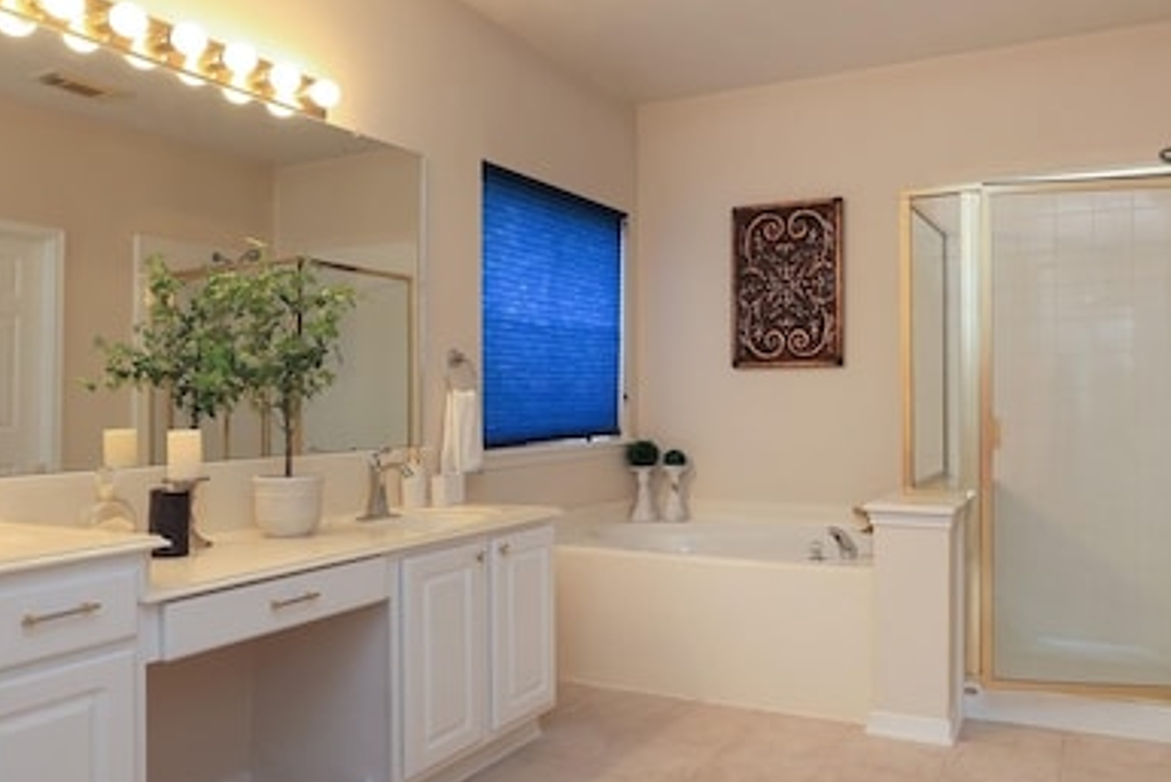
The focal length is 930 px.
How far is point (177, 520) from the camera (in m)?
2.191
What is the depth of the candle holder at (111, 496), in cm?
212.1
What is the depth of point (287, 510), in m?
2.463
